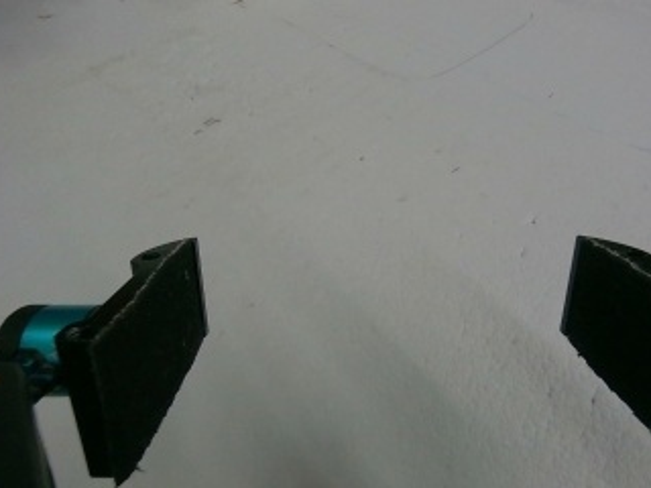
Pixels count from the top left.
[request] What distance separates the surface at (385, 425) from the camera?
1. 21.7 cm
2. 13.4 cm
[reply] 2
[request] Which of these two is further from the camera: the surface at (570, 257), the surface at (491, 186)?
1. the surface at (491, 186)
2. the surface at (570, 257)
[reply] 1
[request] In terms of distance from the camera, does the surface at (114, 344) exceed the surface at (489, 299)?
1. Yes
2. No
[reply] 2
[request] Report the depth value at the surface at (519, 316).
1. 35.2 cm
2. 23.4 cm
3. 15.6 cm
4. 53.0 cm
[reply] 3
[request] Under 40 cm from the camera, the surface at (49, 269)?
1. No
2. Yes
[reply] 2
